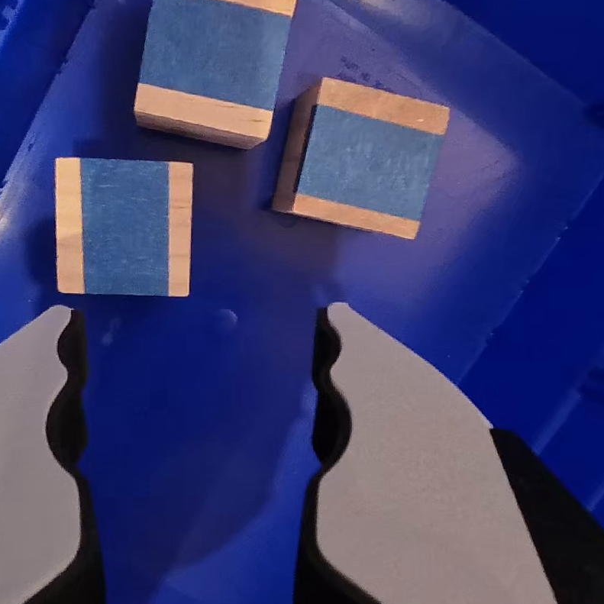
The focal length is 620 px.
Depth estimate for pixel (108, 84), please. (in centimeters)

20.2 centimeters

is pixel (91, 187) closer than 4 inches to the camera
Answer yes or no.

No

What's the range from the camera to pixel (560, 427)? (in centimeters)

20.0 centimeters

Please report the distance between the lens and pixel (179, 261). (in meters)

0.178 meters

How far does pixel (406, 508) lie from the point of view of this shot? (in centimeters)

8.1 centimeters

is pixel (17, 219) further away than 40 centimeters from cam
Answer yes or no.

No

